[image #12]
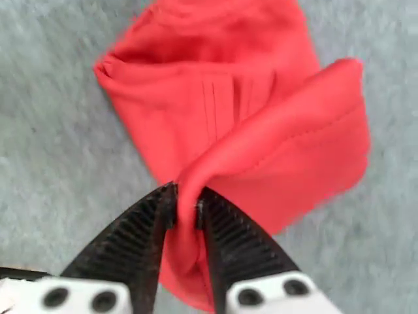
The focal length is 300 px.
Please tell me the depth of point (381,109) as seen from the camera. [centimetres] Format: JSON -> {"estimate_cm": 20.6}
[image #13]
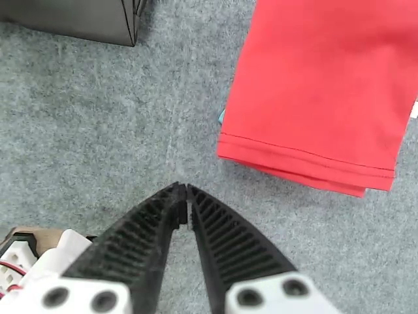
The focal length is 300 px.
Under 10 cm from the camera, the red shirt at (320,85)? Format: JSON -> {"estimate": false}
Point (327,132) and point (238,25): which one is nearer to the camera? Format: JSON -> {"estimate": "point (327,132)"}
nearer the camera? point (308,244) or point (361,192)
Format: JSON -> {"estimate": "point (361,192)"}
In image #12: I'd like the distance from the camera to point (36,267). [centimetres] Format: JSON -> {"estimate_cm": 25.3}
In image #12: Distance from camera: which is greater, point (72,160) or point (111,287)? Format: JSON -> {"estimate": "point (72,160)"}
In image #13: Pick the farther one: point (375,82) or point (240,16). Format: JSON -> {"estimate": "point (240,16)"}
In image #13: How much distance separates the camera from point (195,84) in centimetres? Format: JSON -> {"estimate_cm": 27.0}
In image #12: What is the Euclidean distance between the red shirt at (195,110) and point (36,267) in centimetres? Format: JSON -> {"estimate_cm": 19.7}
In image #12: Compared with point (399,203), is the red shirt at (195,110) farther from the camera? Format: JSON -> {"estimate": false}
